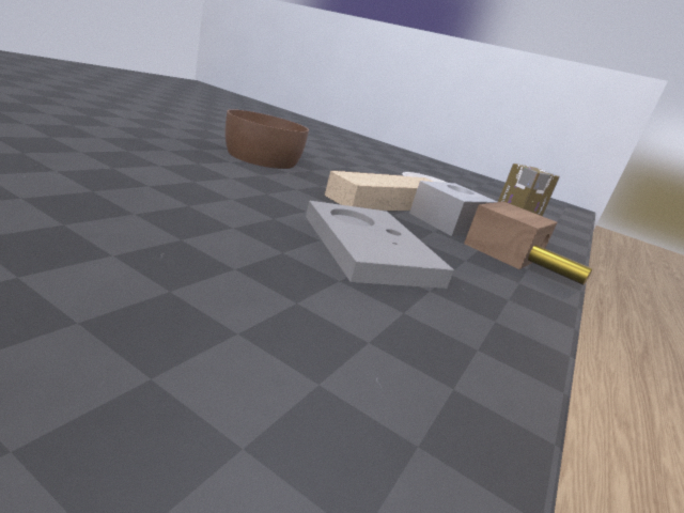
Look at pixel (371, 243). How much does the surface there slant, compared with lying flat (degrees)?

approx. 0 degrees

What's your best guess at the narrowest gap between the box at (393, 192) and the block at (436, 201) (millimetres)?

approx. 7 millimeters

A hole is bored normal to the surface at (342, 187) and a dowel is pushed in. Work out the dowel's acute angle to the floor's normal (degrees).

approx. 90 degrees

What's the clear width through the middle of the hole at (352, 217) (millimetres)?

approx. 41 millimeters

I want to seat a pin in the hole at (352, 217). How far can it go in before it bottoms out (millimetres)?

approx. 6 millimeters

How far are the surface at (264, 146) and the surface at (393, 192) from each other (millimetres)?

approx. 169 millimeters

